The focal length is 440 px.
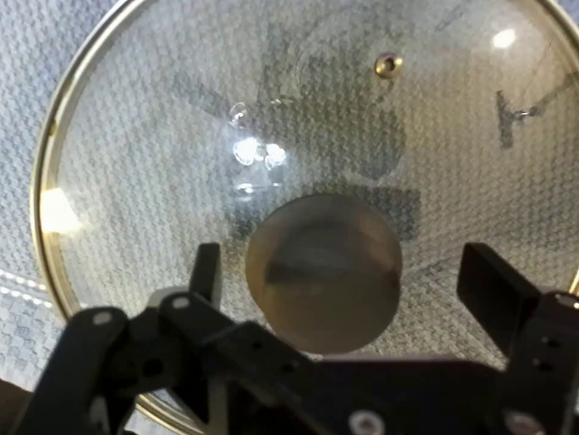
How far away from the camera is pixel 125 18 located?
0.177m

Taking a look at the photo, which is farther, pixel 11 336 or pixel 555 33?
pixel 11 336

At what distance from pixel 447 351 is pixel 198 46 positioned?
0.193m

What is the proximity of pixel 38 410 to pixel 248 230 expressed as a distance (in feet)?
0.454

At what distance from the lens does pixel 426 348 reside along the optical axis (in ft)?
0.774

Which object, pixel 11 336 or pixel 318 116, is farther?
pixel 11 336

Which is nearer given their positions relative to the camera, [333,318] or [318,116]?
[333,318]

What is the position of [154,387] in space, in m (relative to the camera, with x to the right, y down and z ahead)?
(-0.035, 0.044, 0.113)

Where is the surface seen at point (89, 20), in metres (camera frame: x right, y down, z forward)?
(-0.082, -0.081, 0.177)

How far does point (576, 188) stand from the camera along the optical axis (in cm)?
20.8

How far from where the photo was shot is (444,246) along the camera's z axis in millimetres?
216

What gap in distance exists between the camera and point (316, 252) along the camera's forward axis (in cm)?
16.1

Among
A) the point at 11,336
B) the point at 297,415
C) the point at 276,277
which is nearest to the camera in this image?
the point at 297,415

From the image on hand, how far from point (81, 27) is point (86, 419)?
0.529ft

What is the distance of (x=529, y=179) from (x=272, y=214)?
118 millimetres

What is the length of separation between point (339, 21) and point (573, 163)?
0.395 ft

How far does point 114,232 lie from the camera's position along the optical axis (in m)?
0.207

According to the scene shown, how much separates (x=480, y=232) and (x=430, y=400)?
145mm

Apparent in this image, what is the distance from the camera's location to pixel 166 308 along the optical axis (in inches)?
4.35

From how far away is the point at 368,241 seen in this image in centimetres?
16.4

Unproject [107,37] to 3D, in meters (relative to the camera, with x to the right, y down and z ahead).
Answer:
(-0.075, -0.074, 0.178)

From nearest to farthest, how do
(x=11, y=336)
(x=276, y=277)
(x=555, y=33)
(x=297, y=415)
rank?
(x=297, y=415)
(x=276, y=277)
(x=555, y=33)
(x=11, y=336)

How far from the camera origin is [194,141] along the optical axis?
7.65 inches
